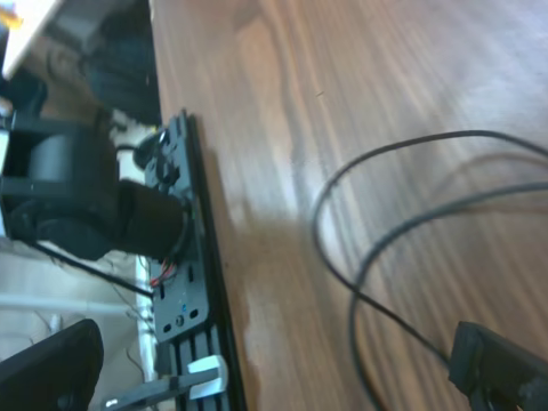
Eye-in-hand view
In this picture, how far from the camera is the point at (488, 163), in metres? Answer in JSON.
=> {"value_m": 0.219}
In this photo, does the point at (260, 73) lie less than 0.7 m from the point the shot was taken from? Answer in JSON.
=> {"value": true}
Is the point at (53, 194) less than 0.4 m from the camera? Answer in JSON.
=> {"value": true}
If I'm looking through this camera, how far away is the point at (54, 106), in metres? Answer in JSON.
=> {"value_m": 2.312}
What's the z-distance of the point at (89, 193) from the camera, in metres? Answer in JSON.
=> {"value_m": 0.247}
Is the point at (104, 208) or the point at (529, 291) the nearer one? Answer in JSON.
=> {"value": "point at (529, 291)"}
